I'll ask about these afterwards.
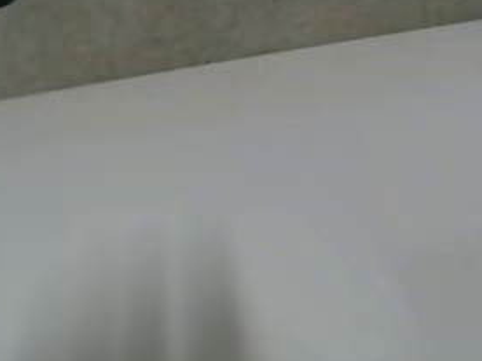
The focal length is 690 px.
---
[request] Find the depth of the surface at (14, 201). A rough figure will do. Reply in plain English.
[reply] I'd say 18 inches.
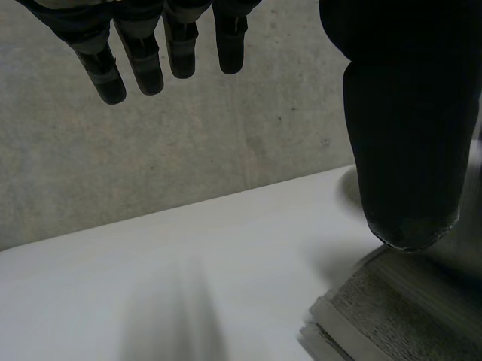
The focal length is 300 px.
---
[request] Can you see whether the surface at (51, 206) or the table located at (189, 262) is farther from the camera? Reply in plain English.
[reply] The surface at (51, 206) is the more distant one.
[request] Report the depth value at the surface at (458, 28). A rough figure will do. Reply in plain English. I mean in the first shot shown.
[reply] It's 26 inches away.
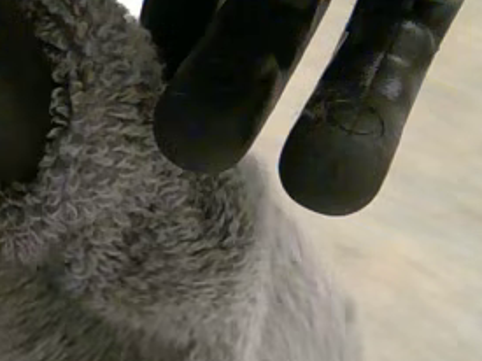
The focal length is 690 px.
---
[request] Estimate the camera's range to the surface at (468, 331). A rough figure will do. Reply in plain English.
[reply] 25 inches.
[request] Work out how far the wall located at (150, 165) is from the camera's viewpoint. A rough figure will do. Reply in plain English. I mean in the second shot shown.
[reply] Estimated at 25 inches.
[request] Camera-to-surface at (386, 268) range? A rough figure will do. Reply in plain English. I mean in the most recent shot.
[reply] Its depth is about 27 inches.
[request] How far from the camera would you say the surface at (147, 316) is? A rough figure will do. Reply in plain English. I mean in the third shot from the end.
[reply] About 12 inches.
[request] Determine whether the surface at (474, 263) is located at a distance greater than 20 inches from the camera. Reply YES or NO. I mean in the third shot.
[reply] YES
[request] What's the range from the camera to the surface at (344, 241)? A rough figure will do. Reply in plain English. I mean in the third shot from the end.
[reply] Estimated at 13 inches.
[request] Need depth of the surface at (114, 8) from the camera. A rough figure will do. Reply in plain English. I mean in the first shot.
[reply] Roughly 26 inches from the viewpoint.
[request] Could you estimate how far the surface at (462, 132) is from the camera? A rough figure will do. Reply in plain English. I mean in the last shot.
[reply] Roughly 28 inches from the viewpoint.
